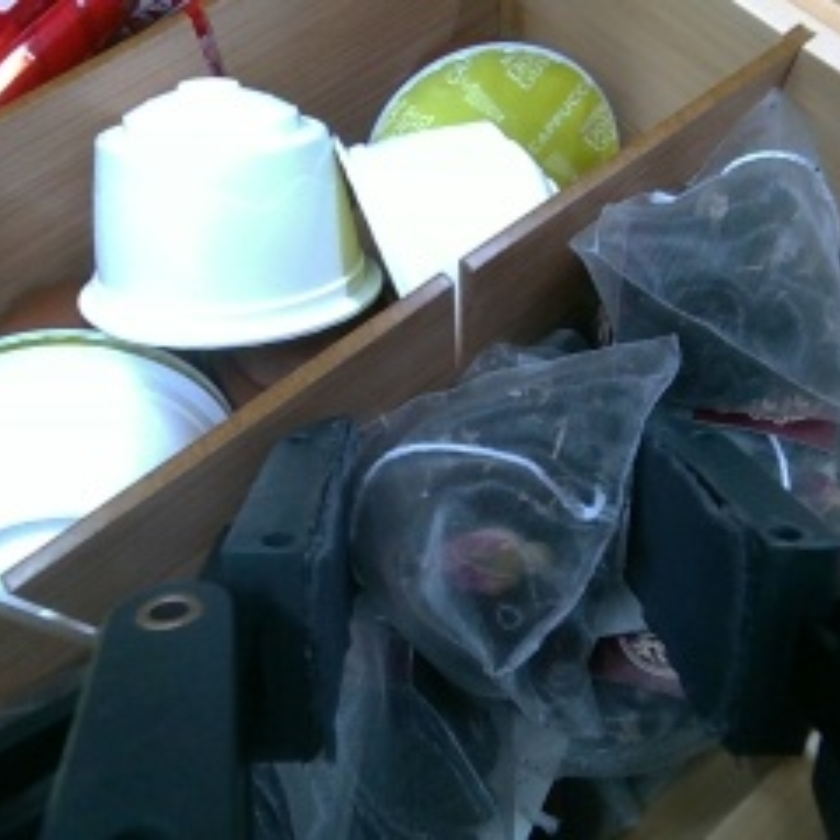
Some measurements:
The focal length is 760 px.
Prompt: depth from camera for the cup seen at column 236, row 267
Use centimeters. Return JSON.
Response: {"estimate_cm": 11.6}

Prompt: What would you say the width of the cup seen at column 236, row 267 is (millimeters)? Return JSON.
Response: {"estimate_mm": 40}

